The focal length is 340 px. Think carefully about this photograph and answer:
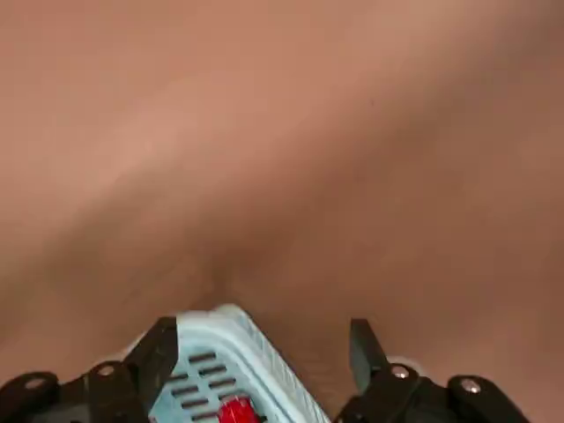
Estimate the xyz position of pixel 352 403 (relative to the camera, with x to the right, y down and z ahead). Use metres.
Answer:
(0.018, 0.048, 0.087)

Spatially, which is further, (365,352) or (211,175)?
(211,175)

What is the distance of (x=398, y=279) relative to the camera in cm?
45.4

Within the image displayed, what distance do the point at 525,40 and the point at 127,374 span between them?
0.573 m

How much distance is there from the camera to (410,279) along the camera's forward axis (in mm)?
453

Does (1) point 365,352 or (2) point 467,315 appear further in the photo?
(2) point 467,315

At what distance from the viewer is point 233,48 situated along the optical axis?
17.68 inches

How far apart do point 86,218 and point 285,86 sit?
31.7cm

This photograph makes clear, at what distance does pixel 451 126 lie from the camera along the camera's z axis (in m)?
0.449

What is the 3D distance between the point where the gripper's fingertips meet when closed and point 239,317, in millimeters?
278

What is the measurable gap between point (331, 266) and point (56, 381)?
0.373m

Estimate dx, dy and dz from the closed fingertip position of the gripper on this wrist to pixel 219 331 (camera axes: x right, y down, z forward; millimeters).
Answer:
(-44, 43, 122)

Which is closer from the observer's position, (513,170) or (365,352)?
(365,352)

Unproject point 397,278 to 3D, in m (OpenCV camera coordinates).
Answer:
(0.151, 0.082, 0.454)

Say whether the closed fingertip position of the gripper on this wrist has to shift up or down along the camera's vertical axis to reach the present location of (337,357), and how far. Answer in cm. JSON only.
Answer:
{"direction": "down", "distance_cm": 13.8}

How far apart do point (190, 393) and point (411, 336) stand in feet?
1.007

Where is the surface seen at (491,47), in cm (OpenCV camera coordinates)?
(27.4, -22.3, 44.6)

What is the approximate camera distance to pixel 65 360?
45.9 cm

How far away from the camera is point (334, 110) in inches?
17.71

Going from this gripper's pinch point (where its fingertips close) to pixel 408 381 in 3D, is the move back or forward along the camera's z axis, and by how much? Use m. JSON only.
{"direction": "back", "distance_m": 0.061}

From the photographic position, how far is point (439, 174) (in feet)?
1.476

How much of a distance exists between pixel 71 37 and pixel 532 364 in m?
0.754

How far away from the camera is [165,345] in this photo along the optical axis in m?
0.136

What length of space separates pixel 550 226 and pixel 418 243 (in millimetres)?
177

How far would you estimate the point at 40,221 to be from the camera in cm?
45.5
